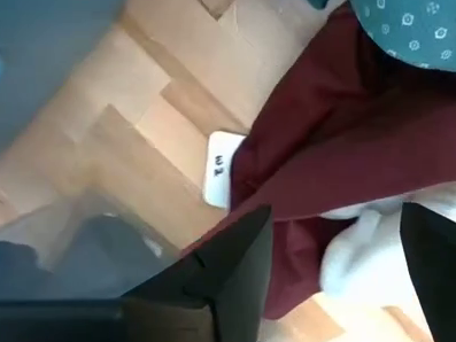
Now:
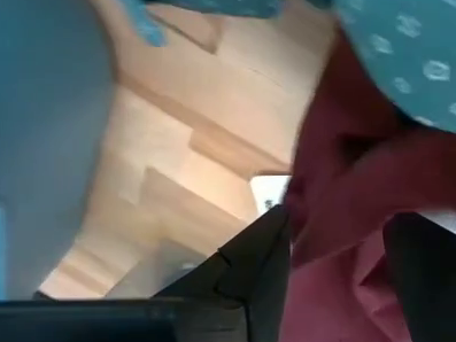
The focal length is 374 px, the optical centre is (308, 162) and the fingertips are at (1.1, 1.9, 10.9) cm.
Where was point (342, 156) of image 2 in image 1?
[303, 128]
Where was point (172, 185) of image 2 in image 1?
[127, 128]
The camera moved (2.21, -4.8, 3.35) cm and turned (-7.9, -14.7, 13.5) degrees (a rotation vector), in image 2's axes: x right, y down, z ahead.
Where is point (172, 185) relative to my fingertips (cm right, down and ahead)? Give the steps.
Same point in image 1: (127, 128)
Lens distortion: small
Corrected for the turn = (127, 128) rotated by (7.9, 14.7, -13.5) degrees = (224, 110)
Disparity in y = 110 - 185 = -75 px
Pixels from centre = 110 - 162 = -52 px
Depth = (focal length × move down - pixels from centre × move ahead) / disparity = (374 × (-4.8) - (-52) × 3.35) / (-75) = (-1795.2 - (-174.2)) / (-75) = -1621 / (-75) = 21.6 cm
Right of the camera = (x - centre x) × depth / focal length = (172 - 308) × 21.6 / 374 = -7.9 cm
Down from the camera = (y - centre y) × depth / focal length = (185 - 162) × 21.6 / 374 = 1.3 cm
Offset = (right, down, depth) - fingertips = (-7.9, 1.3, 21.6) - (1.1, 1.9, 10.9) = (-9.0, -0.6, 10.7) cm
Between the fingers? no
